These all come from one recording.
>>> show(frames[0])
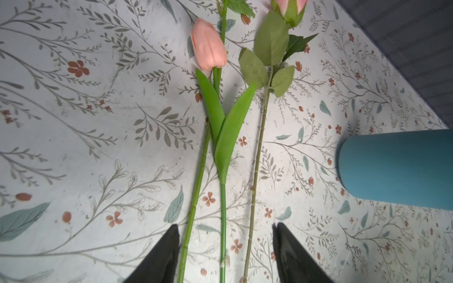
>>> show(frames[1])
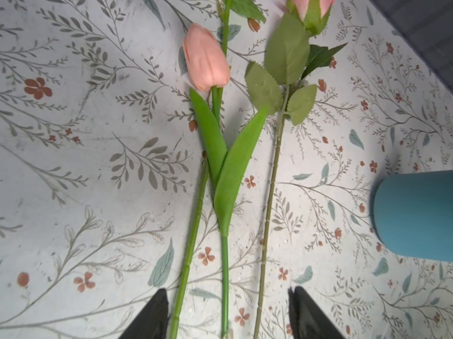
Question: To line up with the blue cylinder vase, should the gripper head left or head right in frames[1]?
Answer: right

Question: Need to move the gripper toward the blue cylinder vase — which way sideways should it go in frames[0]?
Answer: right

